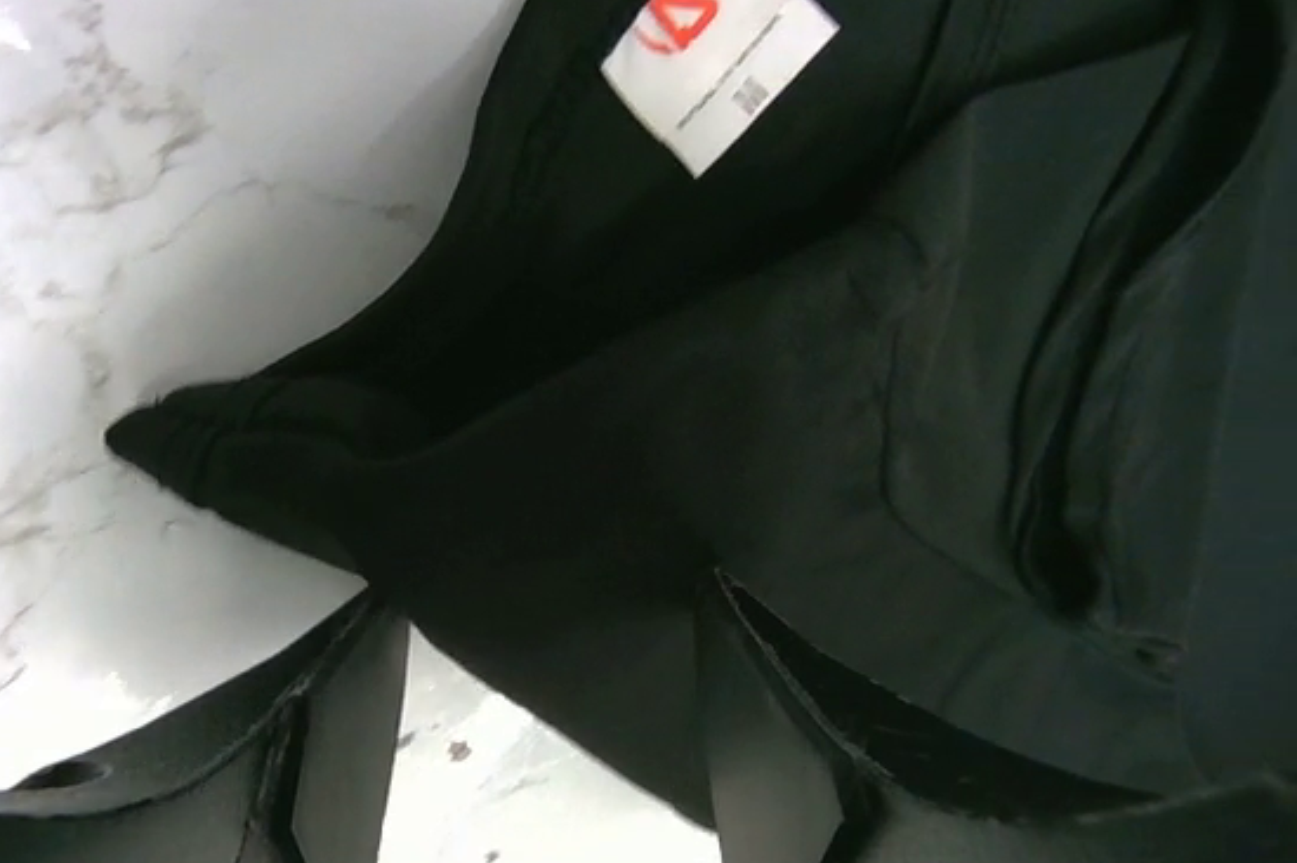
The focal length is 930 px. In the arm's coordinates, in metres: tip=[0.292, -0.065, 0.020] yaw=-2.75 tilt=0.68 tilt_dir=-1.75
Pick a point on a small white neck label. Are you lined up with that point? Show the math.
Small white neck label: pixel (727, 29)
Going straight down, the gripper lands at: (542, 599)
Offset right in the picture ≈ 0.033 m
Offset up in the picture ≈ 0.087 m
Picture right, in the arm's axes = (cos(yaw), sin(yaw)) = (cos(-2.75), sin(-2.75)) = (-0.924, -0.382)
Picture up, in the arm's axes = (-sin(yaw), cos(yaw)) = (0.382, -0.924)
Move = offset right × picture right + offset up × picture up = 0.033 × (-0.924, -0.382) + 0.087 × (0.382, -0.924) = (0.003, -0.093) m
New position = tip + move = (0.292, -0.065) + (0.003, -0.093) = (0.295, -0.158) m
Length of the move = √(0.003² + (-0.093)²) = 0.093 m
Lined up (within 0.02 m)? 0.093 ≥ 0.02, so no
